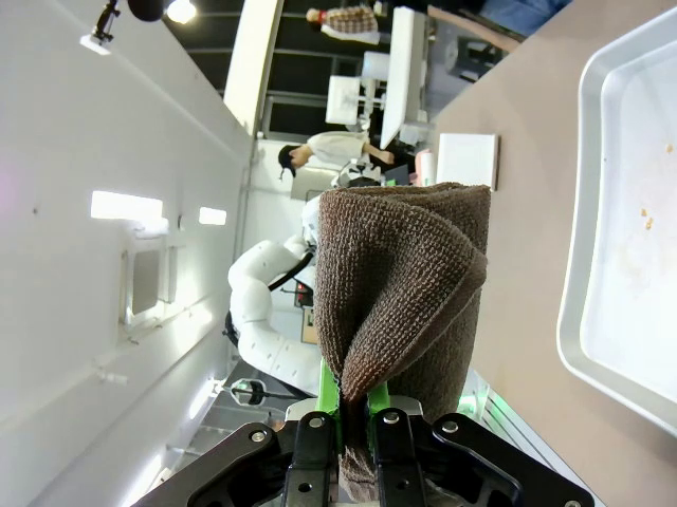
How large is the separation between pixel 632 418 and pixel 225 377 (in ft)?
17.404

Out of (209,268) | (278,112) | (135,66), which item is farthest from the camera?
(278,112)

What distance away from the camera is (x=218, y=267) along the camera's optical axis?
15.542 feet

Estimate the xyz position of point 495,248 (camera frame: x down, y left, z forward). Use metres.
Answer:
(-0.022, -0.279, 0.649)

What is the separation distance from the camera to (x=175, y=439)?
3432mm

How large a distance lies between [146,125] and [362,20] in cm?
276.6

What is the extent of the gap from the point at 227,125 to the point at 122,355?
10.346 ft

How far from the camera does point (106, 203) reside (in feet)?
7.322

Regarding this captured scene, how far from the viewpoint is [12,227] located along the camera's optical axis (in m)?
1.374

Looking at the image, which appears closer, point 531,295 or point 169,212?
point 531,295

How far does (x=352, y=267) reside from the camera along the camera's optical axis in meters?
0.121

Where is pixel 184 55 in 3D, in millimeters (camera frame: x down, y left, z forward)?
(-1883, 1410, 2995)

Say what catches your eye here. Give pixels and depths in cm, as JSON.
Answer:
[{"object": "worktop", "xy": [508, 211], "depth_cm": 60.9}, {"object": "tray", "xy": [624, 265], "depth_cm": 31.4}, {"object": "brown cloth", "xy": [402, 286], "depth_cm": 11.7}]

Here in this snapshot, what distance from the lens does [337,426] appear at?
0.107m

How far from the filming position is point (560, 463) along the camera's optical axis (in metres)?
0.365

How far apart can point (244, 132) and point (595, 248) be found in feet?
17.294

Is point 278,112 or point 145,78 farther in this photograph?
point 278,112

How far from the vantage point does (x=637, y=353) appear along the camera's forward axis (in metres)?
0.278
